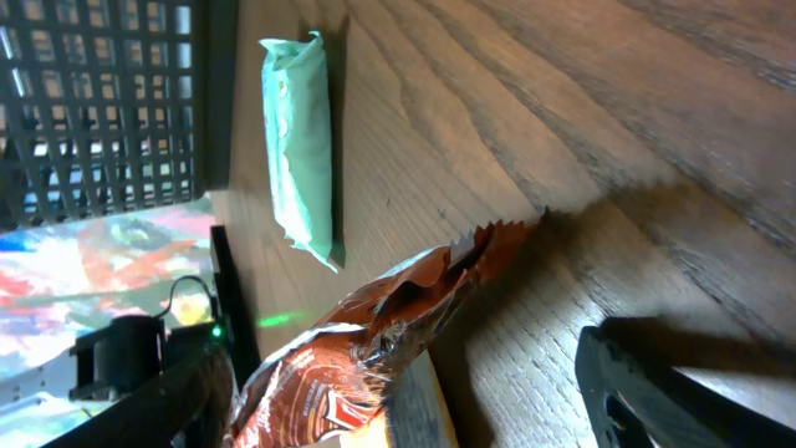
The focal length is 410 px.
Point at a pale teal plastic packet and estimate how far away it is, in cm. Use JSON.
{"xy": [294, 67], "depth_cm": 20.1}
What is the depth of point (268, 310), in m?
0.406
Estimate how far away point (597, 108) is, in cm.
9.0
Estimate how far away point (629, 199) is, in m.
0.086
